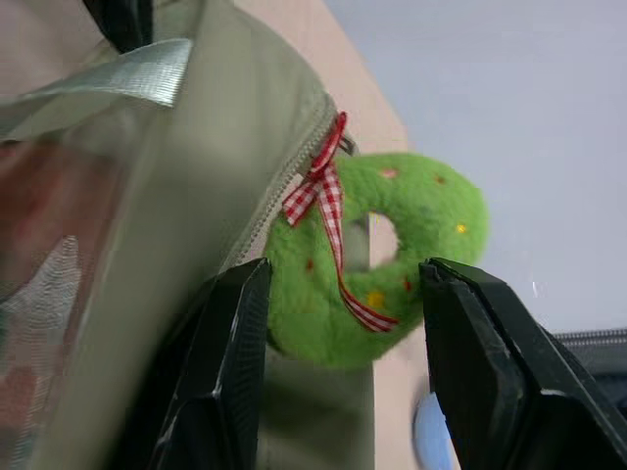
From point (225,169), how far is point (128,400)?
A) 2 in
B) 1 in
A
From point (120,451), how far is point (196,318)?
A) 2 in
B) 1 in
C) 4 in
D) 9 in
B
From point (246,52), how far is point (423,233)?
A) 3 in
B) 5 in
A
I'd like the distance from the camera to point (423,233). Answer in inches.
4 in
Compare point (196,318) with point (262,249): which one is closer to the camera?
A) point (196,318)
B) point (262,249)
A
